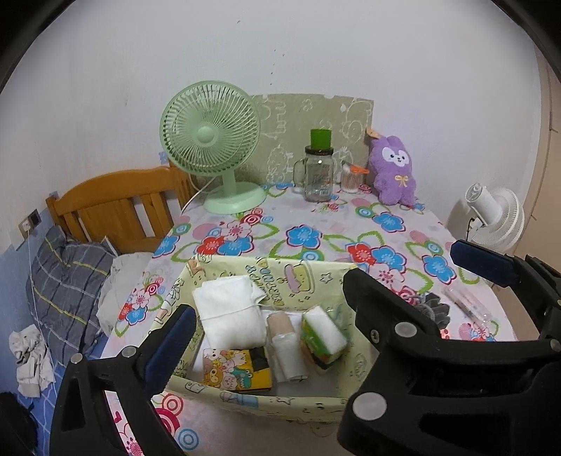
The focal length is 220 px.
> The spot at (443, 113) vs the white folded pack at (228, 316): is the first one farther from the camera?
Yes
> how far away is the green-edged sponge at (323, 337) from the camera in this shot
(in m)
0.185
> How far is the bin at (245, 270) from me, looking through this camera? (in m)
0.247
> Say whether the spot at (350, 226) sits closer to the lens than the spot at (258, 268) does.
No
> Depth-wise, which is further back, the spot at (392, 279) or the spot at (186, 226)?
spot at (186, 226)
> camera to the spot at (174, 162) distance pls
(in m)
0.419
